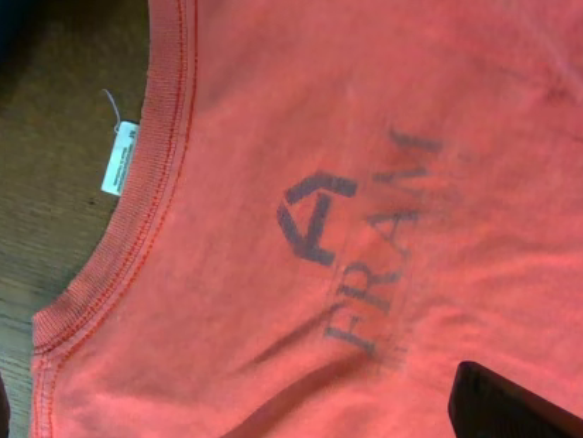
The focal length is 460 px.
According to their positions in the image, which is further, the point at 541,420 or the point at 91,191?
the point at 91,191

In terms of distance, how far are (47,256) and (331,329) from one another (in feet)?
0.427

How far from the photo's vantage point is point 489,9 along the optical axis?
201mm

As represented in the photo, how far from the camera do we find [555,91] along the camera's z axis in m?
0.203

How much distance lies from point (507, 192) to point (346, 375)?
0.334 ft

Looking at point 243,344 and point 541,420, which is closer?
point 541,420

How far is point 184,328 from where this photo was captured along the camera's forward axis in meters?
0.196

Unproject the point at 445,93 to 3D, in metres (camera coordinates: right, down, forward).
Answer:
(0.063, -0.052, 0.201)

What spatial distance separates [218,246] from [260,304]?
0.031m

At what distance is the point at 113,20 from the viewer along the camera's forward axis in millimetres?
195

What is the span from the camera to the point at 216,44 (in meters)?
0.196

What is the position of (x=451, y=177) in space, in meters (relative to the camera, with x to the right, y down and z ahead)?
(0.066, -0.017, 0.201)

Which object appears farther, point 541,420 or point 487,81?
point 487,81

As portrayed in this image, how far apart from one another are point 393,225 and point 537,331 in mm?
74

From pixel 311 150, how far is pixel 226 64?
5.2 centimetres

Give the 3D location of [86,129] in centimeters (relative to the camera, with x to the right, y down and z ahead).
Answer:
(-9.1, -4.0, 19.5)

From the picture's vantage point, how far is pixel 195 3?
194mm

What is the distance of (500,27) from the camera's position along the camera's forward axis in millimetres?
202

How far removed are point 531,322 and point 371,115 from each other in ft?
0.359

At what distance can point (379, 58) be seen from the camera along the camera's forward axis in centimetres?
20.0

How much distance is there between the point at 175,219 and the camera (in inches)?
7.71
